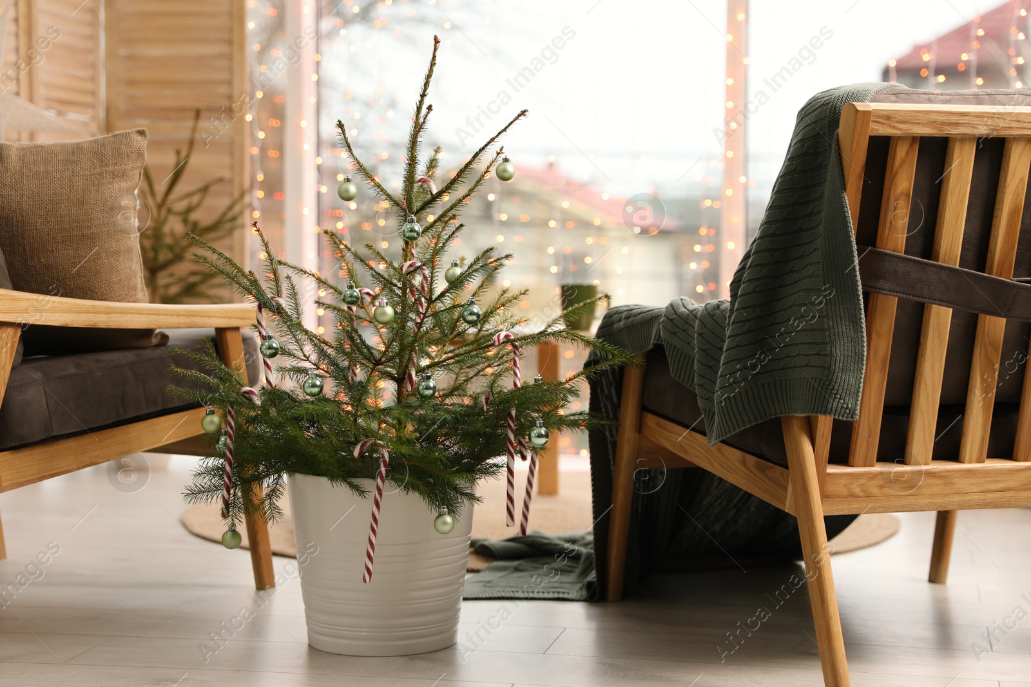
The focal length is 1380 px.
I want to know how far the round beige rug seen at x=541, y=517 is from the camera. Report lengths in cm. Looks like 289.3 centimetres.
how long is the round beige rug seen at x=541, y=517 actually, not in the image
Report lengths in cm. I'd put the round beige rug seen at x=541, y=517 at 146.2 centimetres.
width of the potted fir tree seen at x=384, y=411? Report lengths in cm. The potted fir tree seen at x=384, y=411: about 56.4 centimetres.
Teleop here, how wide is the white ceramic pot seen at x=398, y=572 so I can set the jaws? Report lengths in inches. The white ceramic pot seen at x=398, y=572: about 11.3 inches.
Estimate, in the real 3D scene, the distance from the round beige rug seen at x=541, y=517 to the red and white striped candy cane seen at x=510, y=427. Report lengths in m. Straight line: 1.036 metres.
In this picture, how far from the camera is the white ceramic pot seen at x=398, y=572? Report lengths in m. Roughly 1.890 metres.
